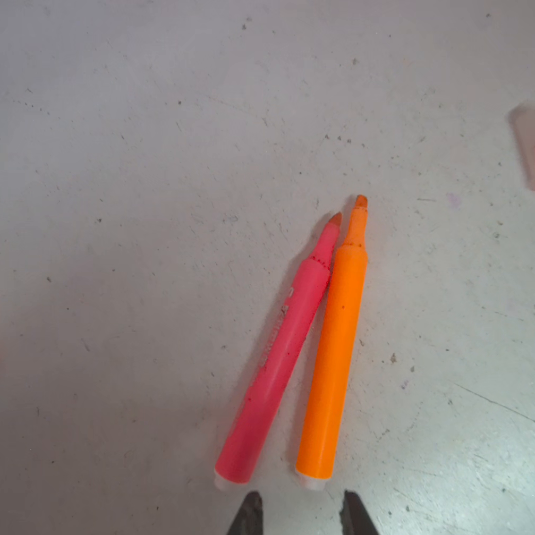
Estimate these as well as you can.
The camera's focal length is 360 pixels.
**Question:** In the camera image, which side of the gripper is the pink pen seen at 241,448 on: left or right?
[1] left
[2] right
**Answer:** [1] left

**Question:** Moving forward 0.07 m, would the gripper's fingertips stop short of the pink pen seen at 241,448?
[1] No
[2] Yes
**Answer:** [1] No

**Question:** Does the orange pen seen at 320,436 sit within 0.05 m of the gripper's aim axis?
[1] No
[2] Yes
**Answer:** [2] Yes

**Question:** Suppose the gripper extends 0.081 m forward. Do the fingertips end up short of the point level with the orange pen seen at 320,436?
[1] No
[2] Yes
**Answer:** [1] No

